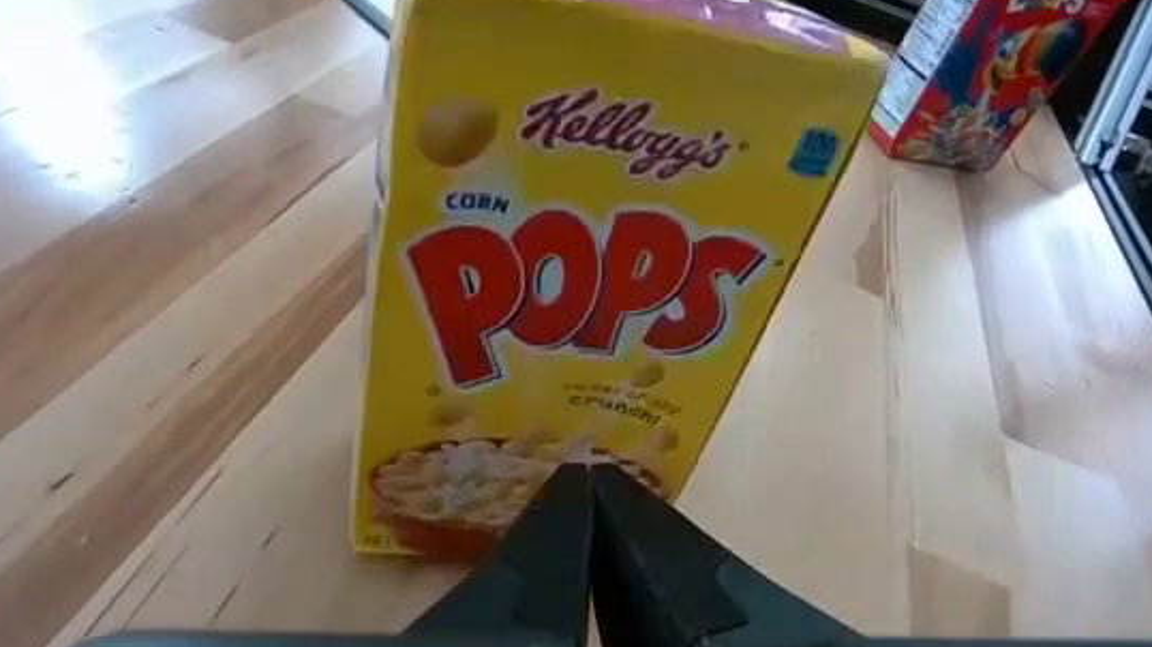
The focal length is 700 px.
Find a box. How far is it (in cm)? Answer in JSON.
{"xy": [624, 131], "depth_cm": 9.6}
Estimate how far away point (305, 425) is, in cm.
18.5
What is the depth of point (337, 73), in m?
0.32
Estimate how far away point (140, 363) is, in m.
0.19
